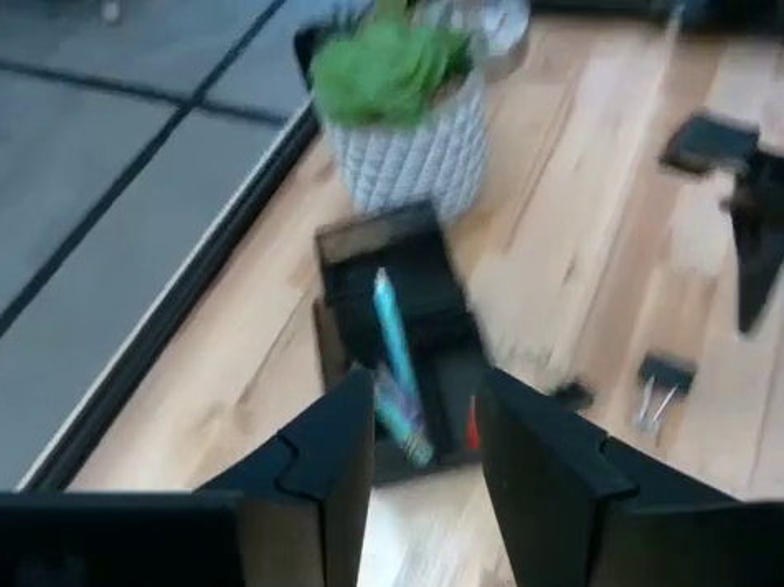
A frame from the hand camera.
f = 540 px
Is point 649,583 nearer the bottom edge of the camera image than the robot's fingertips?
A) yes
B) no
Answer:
A
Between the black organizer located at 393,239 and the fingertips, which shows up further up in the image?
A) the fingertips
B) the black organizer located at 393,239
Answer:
B
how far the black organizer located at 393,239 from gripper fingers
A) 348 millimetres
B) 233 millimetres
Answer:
A
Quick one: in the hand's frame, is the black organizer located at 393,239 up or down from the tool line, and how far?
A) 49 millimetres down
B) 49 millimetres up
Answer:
A
